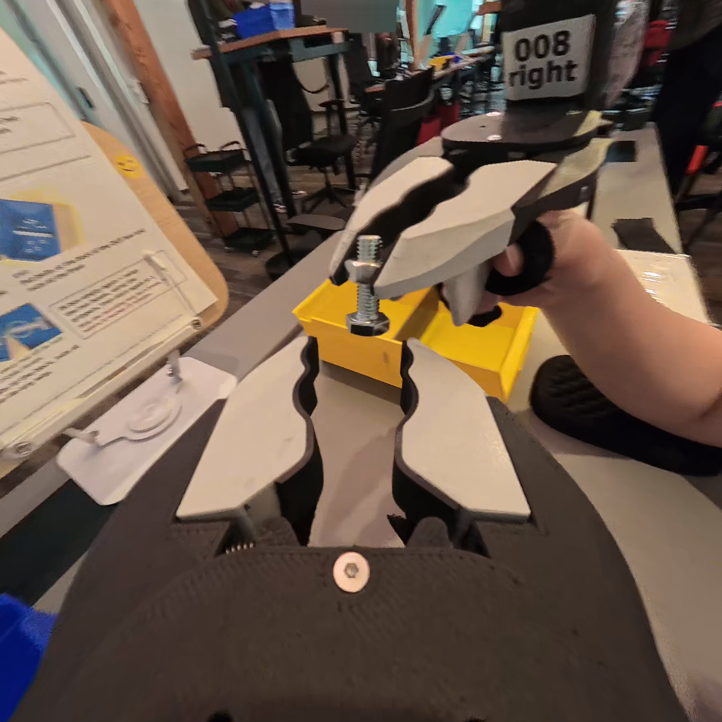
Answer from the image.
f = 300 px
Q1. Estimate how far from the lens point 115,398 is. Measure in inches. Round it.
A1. 61

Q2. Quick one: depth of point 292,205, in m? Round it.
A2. 2.52

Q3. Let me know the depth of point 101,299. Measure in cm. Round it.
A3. 32

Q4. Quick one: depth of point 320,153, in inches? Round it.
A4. 98

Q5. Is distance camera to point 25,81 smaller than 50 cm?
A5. Yes

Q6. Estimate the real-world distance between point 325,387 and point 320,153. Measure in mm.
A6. 2678

